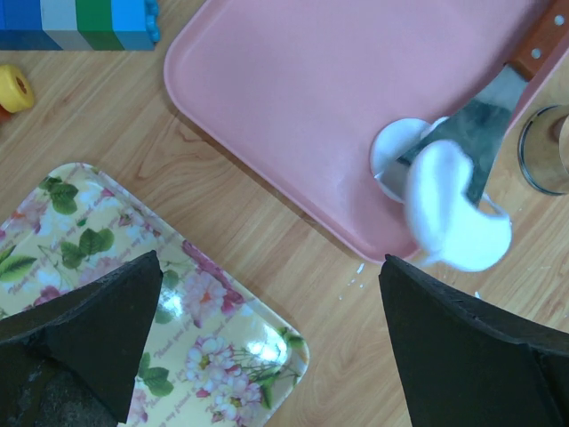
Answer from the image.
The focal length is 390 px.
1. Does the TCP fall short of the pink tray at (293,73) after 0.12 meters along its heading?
yes
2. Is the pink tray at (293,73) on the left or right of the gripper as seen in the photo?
For alignment with the pink tray at (293,73), the direction of travel is right.
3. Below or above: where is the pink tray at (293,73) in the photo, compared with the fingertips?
The pink tray at (293,73) appears above the fingertips in the photo.
